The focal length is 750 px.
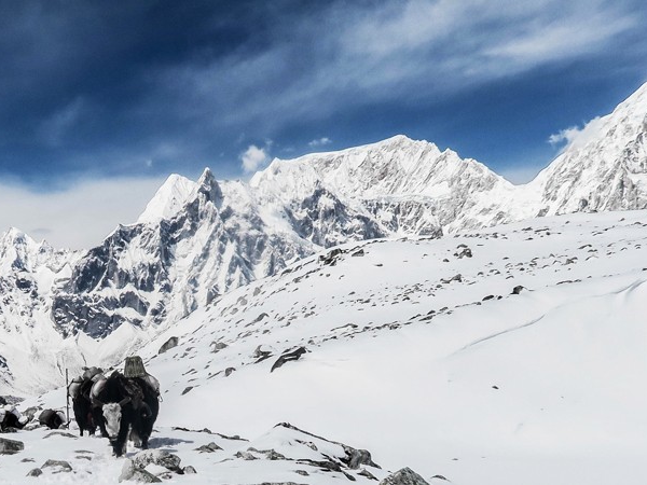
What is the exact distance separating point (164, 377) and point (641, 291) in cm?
2075

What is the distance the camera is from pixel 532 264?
51.0m

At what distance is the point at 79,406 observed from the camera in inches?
675

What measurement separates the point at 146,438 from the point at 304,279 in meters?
51.0

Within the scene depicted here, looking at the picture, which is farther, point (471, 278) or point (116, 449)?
point (471, 278)

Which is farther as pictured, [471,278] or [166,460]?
[471,278]

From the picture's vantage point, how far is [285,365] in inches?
1130

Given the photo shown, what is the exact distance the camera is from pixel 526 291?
33.5 metres

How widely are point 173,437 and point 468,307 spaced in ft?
56.4

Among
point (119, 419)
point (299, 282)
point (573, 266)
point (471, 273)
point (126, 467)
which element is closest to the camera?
point (126, 467)

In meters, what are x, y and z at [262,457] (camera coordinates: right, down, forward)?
(-1.19, 4.01, 14.10)

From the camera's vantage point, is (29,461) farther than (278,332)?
No

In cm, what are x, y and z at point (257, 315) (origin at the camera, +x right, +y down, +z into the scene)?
(-535, 564, 5843)

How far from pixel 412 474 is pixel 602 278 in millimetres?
22597

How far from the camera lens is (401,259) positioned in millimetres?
63131

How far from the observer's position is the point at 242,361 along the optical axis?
35258mm

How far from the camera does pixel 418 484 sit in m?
13.1

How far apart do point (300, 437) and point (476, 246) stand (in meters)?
48.1

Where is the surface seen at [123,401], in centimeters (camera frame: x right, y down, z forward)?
(-391, 314, 1421)

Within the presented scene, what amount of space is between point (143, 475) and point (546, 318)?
752 inches

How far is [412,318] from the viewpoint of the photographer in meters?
35.4

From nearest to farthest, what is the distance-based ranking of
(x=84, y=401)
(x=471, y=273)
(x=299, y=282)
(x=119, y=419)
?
(x=119, y=419), (x=84, y=401), (x=471, y=273), (x=299, y=282)

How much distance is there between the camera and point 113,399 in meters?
15.0
